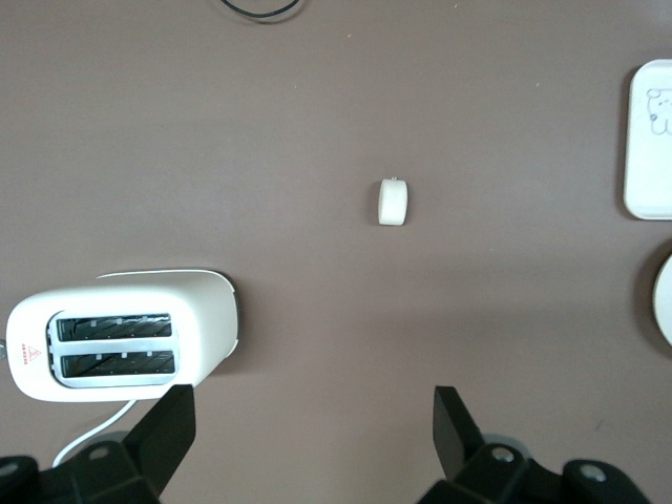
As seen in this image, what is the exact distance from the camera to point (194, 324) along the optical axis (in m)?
0.43

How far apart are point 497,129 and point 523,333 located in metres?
0.30

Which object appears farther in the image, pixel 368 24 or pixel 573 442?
pixel 573 442

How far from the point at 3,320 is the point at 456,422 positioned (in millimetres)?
704

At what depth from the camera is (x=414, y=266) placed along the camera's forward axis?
58.8 centimetres

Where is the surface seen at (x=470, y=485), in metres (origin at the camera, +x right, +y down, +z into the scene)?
(0.030, 0.051, 0.091)

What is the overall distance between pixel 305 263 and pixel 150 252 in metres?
0.22

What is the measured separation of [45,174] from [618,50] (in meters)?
0.83

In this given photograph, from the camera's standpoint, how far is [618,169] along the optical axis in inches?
22.82

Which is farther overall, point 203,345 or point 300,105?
point 300,105

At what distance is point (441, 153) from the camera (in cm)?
57.8

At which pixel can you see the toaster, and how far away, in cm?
(200, 326), 44.0 cm

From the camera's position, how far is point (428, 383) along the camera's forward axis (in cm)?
59.7

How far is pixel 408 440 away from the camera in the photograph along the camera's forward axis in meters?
0.60

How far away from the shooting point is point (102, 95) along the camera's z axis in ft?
1.87

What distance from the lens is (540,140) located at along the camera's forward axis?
57.7cm

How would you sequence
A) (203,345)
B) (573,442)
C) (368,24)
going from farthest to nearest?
(573,442)
(368,24)
(203,345)

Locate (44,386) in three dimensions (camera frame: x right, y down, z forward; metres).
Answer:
(-0.318, 0.141, 0.435)
